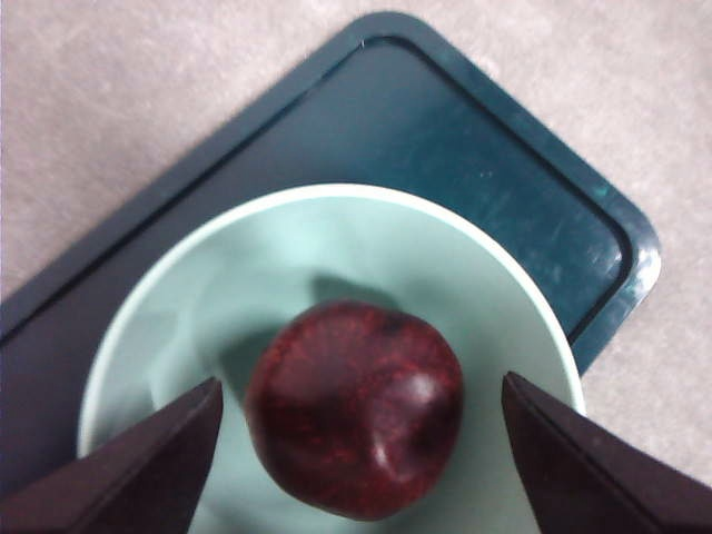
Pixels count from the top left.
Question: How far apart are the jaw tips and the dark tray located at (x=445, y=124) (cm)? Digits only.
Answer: 13.1

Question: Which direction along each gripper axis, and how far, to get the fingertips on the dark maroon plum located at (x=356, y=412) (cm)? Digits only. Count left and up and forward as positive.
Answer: 0.3, -0.4, -0.4

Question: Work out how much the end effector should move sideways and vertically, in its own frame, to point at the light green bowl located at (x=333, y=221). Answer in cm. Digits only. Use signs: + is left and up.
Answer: 1.1, 2.9

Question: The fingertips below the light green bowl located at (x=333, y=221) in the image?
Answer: yes

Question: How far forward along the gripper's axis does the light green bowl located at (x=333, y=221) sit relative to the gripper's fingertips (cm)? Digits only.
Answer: 4.7

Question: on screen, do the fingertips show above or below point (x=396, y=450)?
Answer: above

